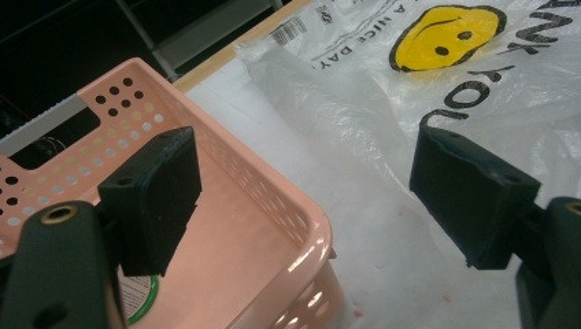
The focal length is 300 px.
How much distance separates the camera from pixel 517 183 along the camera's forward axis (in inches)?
2.72

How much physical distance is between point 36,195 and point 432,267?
1.136 feet

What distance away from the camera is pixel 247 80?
35.7 centimetres

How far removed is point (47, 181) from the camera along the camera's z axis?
28.5cm

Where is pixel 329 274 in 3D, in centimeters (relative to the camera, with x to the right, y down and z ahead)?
(1.7, 4.8, 13.0)

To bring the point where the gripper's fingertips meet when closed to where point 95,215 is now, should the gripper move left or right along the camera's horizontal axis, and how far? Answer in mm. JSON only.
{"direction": "left", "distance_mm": 50}

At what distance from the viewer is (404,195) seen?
193 mm

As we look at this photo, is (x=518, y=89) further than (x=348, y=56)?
No

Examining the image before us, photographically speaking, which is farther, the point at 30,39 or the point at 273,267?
the point at 30,39

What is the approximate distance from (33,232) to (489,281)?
181mm

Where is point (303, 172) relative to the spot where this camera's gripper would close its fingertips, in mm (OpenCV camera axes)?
(5, 10, 128)

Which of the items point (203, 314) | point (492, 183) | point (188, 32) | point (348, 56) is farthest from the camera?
point (188, 32)

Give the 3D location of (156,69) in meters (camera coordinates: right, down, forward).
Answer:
(-0.693, -0.496, 1.529)

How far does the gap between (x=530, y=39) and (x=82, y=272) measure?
0.330 meters

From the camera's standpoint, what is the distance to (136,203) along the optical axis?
7.0cm

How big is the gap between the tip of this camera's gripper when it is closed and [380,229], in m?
0.102

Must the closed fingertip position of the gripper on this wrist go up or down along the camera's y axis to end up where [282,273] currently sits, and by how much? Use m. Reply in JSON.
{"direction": "down", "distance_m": 0.040}

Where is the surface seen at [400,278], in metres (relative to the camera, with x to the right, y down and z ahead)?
(0.060, 0.062, 0.162)

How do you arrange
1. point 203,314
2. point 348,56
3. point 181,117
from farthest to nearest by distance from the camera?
point 348,56
point 181,117
point 203,314

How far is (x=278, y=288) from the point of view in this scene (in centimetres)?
9.5

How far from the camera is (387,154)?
0.219 metres

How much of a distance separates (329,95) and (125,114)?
207 millimetres

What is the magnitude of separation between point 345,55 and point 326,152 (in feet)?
0.436

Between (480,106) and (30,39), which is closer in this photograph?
(480,106)

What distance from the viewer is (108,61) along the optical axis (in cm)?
145.6

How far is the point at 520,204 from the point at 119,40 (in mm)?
1698

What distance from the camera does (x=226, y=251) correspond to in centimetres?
20.9
